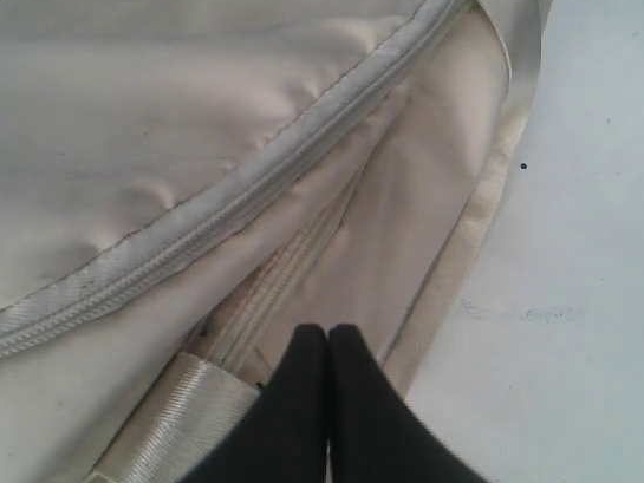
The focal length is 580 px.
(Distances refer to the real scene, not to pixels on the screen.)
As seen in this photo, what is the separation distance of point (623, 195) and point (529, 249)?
7.7 centimetres

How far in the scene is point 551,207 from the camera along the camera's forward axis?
0.381 meters

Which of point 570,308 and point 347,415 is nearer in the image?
point 347,415

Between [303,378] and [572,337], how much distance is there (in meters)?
0.301

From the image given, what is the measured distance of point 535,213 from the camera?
37.9cm

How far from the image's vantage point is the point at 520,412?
1.100ft

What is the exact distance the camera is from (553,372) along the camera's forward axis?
34.4 centimetres

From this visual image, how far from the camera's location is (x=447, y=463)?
7.2 cm

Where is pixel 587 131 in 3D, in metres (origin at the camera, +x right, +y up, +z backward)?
(0.183, 0.076, -0.402)

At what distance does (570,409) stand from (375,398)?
291 millimetres

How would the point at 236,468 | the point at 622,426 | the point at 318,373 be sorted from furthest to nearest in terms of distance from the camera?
the point at 622,426 > the point at 318,373 > the point at 236,468

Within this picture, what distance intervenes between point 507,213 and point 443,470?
0.329m

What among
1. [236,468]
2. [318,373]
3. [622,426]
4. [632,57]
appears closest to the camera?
[236,468]

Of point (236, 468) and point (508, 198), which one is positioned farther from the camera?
point (508, 198)

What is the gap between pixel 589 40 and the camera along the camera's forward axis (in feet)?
1.409

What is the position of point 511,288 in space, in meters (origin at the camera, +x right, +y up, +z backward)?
(0.116, -0.029, -0.361)

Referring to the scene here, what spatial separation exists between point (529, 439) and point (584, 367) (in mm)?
54

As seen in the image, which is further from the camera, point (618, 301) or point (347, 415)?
point (618, 301)

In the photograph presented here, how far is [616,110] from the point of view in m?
0.408

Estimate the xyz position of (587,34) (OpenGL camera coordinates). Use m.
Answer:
(0.198, 0.154, -0.432)

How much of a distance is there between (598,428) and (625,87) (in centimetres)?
23.7

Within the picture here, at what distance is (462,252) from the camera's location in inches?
13.55

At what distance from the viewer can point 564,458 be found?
328 mm
